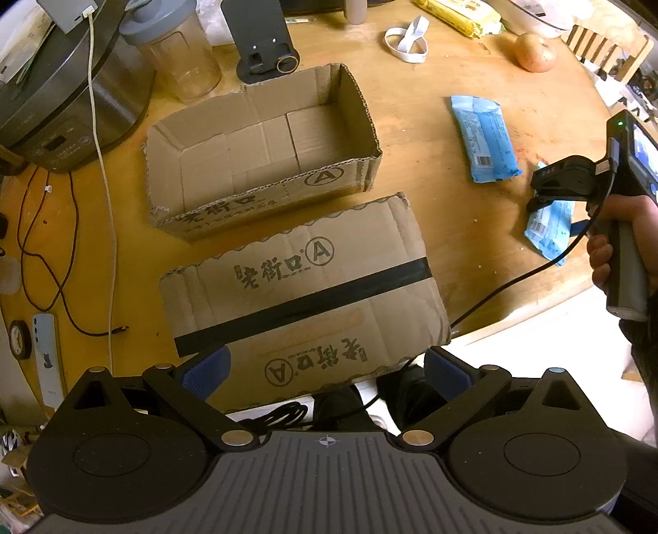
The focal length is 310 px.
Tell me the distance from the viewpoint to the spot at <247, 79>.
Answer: Around 35.9 cm
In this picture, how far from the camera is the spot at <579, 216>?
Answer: Around 32.6 cm
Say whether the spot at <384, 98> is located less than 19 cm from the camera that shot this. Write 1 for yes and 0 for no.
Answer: 0
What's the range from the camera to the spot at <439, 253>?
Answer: Around 32.9 cm
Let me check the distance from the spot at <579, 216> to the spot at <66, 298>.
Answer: Around 77.5 cm
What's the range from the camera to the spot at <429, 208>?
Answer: Around 33.4 cm
